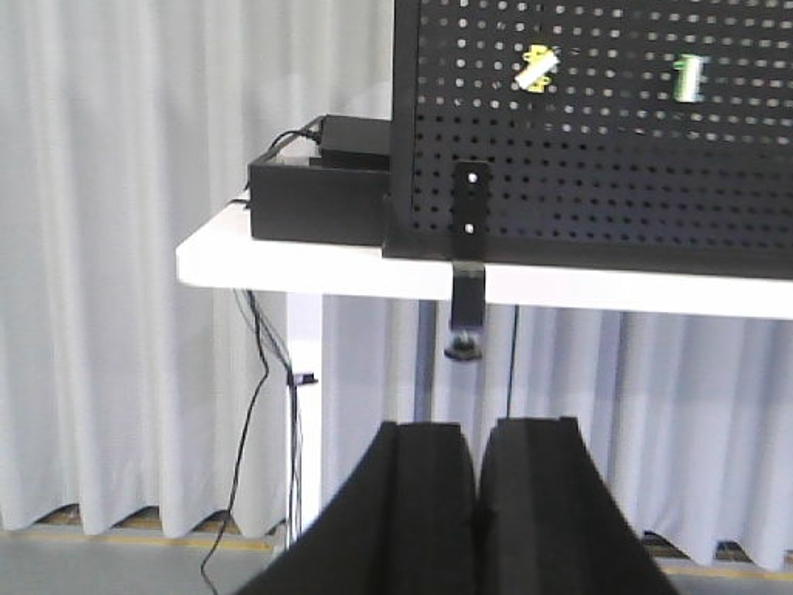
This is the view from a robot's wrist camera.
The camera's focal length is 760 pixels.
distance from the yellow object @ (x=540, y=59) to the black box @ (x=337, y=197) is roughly 8.8 in
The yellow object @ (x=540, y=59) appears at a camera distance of 25.0 in.
